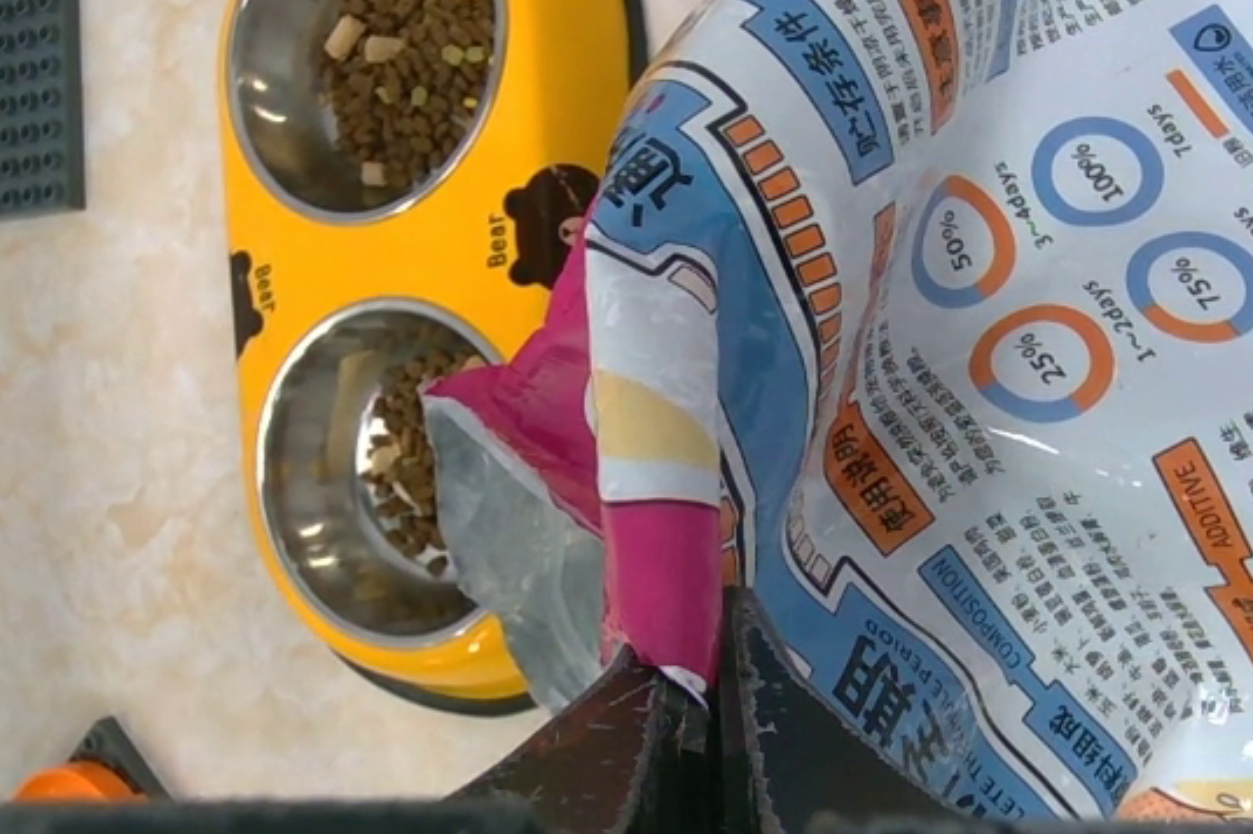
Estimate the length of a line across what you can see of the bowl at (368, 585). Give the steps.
Actual span ≈ 13.9 cm
Edge pixels: (368, 643), (378, 299)
Span in the image = √((378 − 368)² + (643 − 299)²) = 344 px
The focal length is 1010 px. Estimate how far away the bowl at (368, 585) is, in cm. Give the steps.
Distance from the camera = focal length × actual span ÷ span in the image = 1010 × 13.9 ÷ 344 = 40.8 cm
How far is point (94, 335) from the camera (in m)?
0.52
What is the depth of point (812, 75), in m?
0.15
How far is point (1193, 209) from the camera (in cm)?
22.3
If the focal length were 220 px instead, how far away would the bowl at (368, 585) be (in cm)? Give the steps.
Distance from the camera = focal length × actual span ÷ span in the image = 220 × 13.9 ÷ 344 = 8.9 cm
